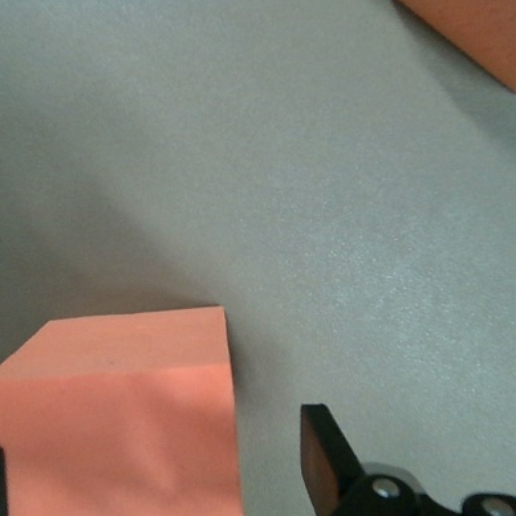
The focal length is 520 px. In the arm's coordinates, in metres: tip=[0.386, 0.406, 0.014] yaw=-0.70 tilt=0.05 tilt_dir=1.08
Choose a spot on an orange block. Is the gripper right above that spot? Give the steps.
Orange block: pixel (109, 413)
Spot straight below the gripper: (150, 413)
Offset right in the picture ≈ -0.006 m
Offset up in the picture ≈ 0.018 m
Picture right, in the arm's axes = (cos(yaw), sin(yaw)) = (cos(-0.70), sin(-0.70)) = (0.765, -0.644)
Picture up, in the arm's axes = (-sin(yaw), cos(yaw)) = (0.644, 0.765)
Move = offset right * picture right + offset up * picture up = -0.006 * (0.765, -0.644) + 0.018 * (0.644, 0.765) = (0.007, 0.018) m
New position = tip + move = (0.386, 0.406) + (0.007, 0.018) = (0.393, 0.424) m
Length of the move = sqrt(0.007^2 + 0.018^2) = 0.019 m
Lined up (within 0.02 m)? 0.019 < 0.02, so yes
